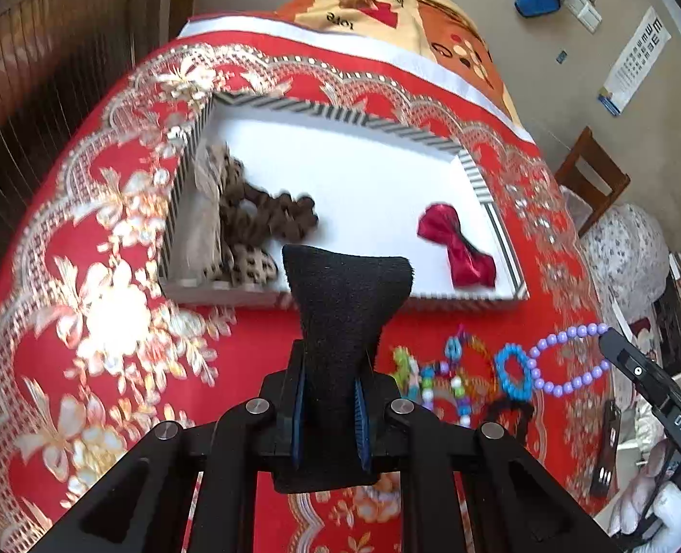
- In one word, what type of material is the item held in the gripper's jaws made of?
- Fabric
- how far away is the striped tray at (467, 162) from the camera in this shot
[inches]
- Approximately 13.8 inches.
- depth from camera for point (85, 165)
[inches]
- Approximately 8.0 inches.
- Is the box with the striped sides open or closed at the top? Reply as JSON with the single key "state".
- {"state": "open"}
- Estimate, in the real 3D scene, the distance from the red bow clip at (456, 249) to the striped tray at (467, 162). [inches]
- Approximately 6.0 inches.
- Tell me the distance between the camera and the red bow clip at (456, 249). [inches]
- Approximately 11.0 inches.
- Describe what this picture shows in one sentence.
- A black gripper holds a piece of black fabric over a red floral tablecloth, where a striped box contains scrunchies and a red bow, with colourful beaded bracelets lying beside it.
